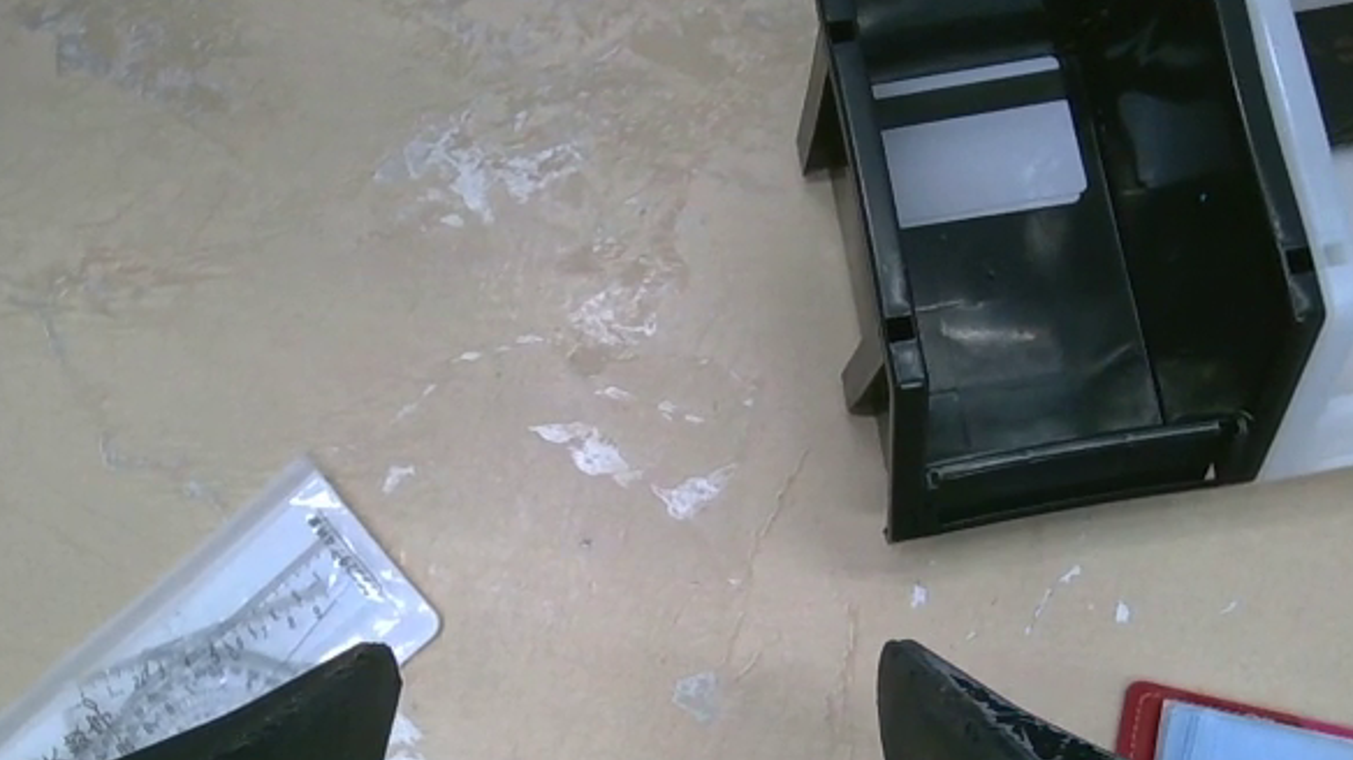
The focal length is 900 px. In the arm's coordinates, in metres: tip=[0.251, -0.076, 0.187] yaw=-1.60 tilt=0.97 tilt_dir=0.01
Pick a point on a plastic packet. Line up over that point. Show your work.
Plastic packet: pixel (293, 585)
Going straight down, the gripper lands at: (678, 649)
Offset right in the picture ≈ -0.138 m
Offset up in the picture ≈ 0.022 m
Picture right, in the arm's axes = (cos(yaw), sin(yaw)) = (cos(-1.60), sin(-1.60)) = (-0.029, -1.000)
Picture up, in the arm's axes = (-sin(yaw), cos(yaw)) = (1.000, -0.029)
Move = offset right × picture right + offset up × picture up = -0.138 × (-0.029, -1.000) + 0.022 × (1.000, -0.029) = (0.026, 0.137) m
Target = tip + move = (0.251, -0.076) + (0.026, 0.137) = (0.277, 0.061) m
Distance to move = √(0.026² + 0.137²) = 0.139 m
Lined up before moving (within 0.02 m)? 0.139 ≥ 0.02, so no
